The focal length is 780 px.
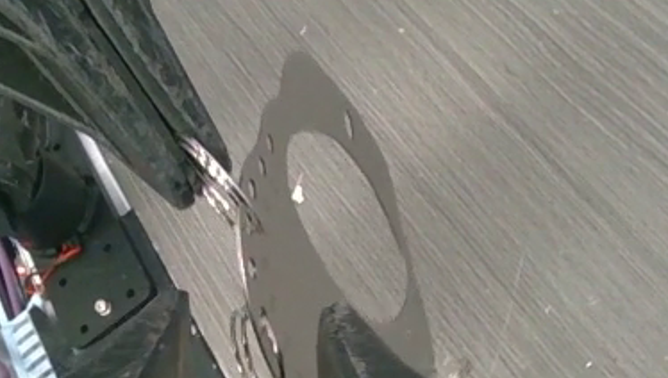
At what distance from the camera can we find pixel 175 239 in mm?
508

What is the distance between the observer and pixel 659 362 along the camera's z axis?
0.39 metres

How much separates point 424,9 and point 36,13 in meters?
0.41

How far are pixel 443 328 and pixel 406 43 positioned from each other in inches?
7.41

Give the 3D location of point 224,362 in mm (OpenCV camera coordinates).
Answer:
(-68, 107, 465)

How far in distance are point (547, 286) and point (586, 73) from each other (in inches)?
5.07

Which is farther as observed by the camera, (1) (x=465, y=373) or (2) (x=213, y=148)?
(1) (x=465, y=373)

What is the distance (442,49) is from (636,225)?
16.1 centimetres

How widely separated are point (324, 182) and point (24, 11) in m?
0.37

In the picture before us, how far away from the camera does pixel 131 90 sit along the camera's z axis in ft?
0.44

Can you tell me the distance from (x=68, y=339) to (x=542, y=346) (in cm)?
29.8

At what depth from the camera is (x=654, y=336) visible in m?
0.40

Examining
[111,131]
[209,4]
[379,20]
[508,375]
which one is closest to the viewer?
[111,131]

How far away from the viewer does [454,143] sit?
47.2 centimetres

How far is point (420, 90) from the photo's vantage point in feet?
1.62

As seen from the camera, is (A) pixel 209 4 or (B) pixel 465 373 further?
(A) pixel 209 4

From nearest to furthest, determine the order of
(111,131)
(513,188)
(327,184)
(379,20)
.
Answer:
1. (111,131)
2. (513,188)
3. (327,184)
4. (379,20)

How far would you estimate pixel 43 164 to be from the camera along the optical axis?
1.546ft

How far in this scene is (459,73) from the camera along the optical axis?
0.49 m

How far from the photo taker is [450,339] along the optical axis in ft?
1.41

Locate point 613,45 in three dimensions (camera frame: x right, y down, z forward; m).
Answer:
(0.160, -0.082, 0.464)

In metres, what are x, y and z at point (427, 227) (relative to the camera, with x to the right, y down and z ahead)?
(0.054, 0.023, 0.457)

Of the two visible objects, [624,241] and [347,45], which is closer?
[624,241]
